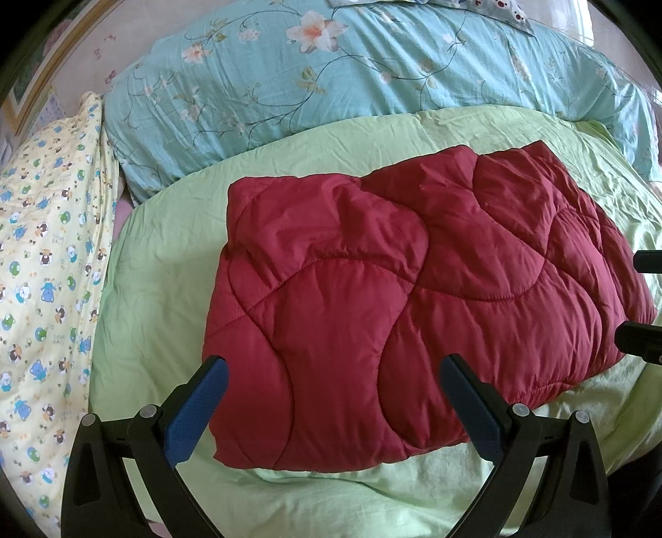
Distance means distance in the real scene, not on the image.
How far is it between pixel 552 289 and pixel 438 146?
0.387m

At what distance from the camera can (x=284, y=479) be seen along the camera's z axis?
0.658 feet

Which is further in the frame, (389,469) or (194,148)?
(194,148)

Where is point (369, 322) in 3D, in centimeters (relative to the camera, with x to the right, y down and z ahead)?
(2.4, 2.9, 18.1)

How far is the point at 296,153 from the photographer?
473 mm

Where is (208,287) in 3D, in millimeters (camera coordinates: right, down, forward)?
(-188, 10, 352)

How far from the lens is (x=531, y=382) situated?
129mm

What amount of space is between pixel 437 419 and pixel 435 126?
0.552 metres

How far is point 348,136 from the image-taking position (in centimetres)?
47.3

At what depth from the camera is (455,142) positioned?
0.424 meters

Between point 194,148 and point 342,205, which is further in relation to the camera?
point 194,148

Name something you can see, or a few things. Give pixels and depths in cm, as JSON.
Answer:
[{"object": "green sheet", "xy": [166, 264], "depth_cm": 40.8}, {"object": "blue flowered quilt", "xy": [372, 75], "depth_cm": 41.1}, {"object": "quilted jacket", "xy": [405, 306], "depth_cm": 18.6}]

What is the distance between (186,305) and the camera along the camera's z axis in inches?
13.57

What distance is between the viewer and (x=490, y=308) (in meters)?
0.160

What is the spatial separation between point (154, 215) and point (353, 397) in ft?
1.976

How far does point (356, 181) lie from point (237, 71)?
0.377 metres

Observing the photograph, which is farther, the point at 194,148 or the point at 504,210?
the point at 194,148

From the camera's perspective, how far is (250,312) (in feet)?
0.695
